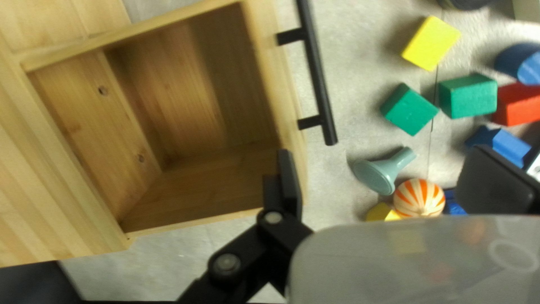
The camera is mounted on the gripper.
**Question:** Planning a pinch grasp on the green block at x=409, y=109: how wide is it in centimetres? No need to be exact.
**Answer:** 5 centimeters or so.

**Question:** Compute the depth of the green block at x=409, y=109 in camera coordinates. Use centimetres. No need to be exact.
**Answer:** It's about 31 centimeters away.

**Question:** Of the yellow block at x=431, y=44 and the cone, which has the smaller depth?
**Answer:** The yellow block is closer to the camera.

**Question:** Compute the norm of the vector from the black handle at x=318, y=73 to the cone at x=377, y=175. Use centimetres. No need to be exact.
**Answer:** I get 15 centimeters.

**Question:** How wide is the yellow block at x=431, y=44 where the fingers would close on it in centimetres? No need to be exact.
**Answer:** 3 centimeters, roughly.

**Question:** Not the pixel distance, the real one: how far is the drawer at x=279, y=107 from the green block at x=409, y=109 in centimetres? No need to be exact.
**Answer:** Around 17 centimeters, point to point.

